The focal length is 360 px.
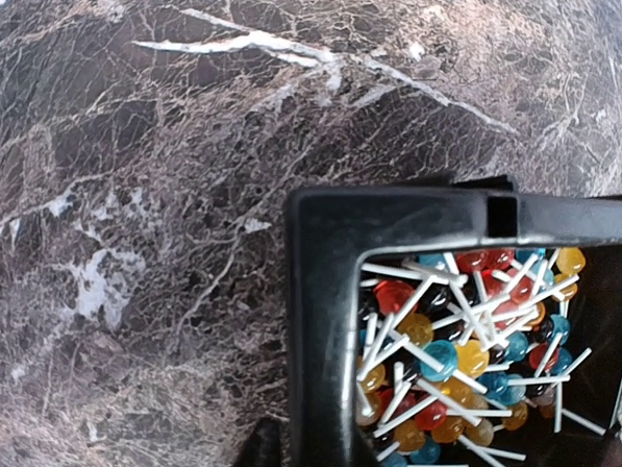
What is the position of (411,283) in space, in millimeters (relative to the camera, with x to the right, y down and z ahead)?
(36, 18, 124)

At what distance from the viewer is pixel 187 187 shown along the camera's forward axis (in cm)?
11.9

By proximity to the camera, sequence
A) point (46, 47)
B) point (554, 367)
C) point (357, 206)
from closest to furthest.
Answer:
point (357, 206)
point (46, 47)
point (554, 367)

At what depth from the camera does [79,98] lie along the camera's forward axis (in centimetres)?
11.0

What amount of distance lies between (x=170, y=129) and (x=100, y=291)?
0.064m

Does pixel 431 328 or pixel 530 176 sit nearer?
pixel 431 328

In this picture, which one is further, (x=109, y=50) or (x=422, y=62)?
(x=422, y=62)

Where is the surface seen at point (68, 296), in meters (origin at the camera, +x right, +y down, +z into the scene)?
(-0.090, 0.023, 0.111)

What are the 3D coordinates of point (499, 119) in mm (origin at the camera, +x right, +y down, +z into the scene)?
(88, -53, 145)

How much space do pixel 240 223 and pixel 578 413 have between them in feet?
0.613

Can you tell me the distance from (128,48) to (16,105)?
53 millimetres

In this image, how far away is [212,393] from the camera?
0.122 metres

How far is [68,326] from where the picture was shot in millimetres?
111

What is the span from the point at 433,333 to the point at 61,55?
0.181 metres

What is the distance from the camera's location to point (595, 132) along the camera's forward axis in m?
0.161

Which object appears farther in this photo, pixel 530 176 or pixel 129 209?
pixel 530 176

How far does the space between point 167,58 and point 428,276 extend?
0.123 meters

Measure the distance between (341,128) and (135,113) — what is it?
3.01 inches

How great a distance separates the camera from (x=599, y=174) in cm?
16.2

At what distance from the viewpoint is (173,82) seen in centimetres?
11.7

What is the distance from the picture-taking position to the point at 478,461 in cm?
12.1

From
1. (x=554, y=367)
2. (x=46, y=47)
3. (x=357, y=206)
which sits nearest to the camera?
(x=357, y=206)

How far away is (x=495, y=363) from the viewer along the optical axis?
0.431 feet
